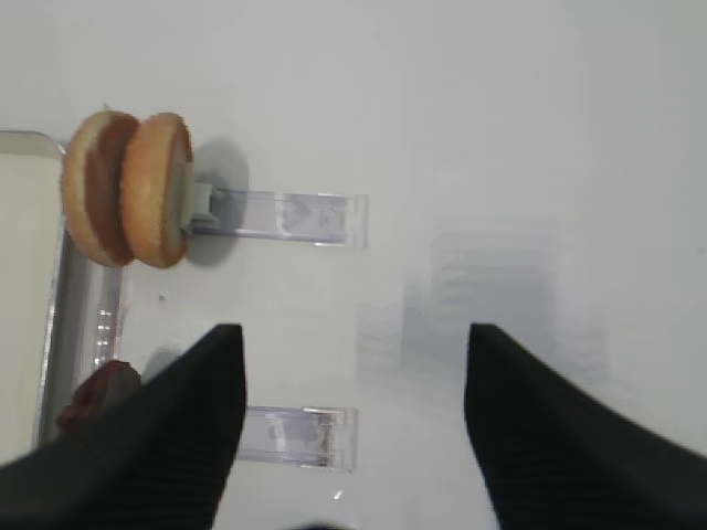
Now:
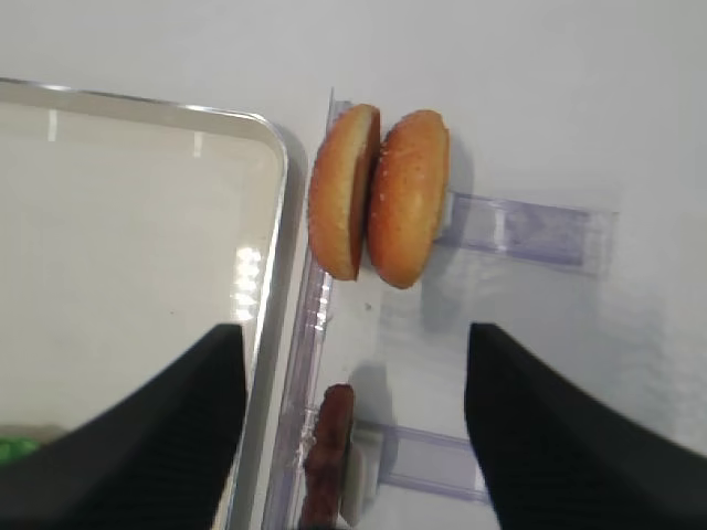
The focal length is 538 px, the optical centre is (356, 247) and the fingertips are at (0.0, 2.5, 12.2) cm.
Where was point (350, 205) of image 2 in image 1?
[85, 191]
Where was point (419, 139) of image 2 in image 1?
[148, 133]
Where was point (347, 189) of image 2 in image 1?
[80, 177]
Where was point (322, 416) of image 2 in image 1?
[85, 385]
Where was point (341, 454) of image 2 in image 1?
[94, 410]
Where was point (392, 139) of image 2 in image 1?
[131, 137]
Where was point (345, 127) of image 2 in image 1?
[83, 128]
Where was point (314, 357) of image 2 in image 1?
[112, 349]
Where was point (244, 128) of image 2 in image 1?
[28, 145]
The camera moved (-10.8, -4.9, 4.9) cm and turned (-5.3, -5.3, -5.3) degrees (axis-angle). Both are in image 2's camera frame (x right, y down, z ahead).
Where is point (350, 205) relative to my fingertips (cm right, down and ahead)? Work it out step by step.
Same point in image 1: (85, 191)
Lens distortion: small
With the camera's turn undone = (85, 191) rotated by (5.3, 5.3, 5.3) degrees = (149, 121)
Disparity in x = 149 - 350 = -201 px
Pixels from centre = 149 - 356 = -207 px
Depth = (focal length * move right - pixels from centre * move ahead) / disparity = (538 * (-10.8) - (-207) * 4.9) / (-201) = (-5810.4 - (-1014.3)) / (-201) = -4796.1 / (-201) = 23.9 cm
Right of the camera = (x - centre x) * depth / focal length = (350 - 356) * 23.9 / 538 = -0.3 cm
Down from the camera = (y - centre y) * depth / focal length = (205 - 247) * 23.9 / 538 = -1.9 cm
Offset = (right, down, depth) - fingertips = (-0.3, -1.9, 23.9) - (0.0, 2.5, 12.2) = (-0.3, -4.4, 11.7) cm
Is that point where the fingertips would close? no
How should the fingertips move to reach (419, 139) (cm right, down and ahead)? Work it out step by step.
Same point in image 1: (148, 133)
Lens distortion: small
With the camera's turn undone = (148, 133) rotated by (5.3, 5.3, 5.3) degrees = (212, 68)
Disparity in x = 212 - 419 = -207 px
Pixels from centre = 212 - 356 = -144 px
Depth = (focal length * move right - pixels from centre * move ahead) / disparity = (538 * (-10.8) - (-144) * 4.9) / (-207) = (-5810.4 - (-705.6)) / (-207) = -5104.8 / (-207) = 24.7 cm
Right of the camera = (x - centre x) * depth / focal length = (419 - 356) * 24.7 / 538 = 2.9 cm
Down from the camera = (y - centre y) * depth / focal length = (139 - 247) * 24.7 / 538 = -5.0 cm
Offset = (right, down, depth) - fingertips = (2.9, -5.0, 24.7) - (0.0, 2.5, 12.2) = (2.9, -7.5, 12.5) cm
Is that point where the fingertips would close? no
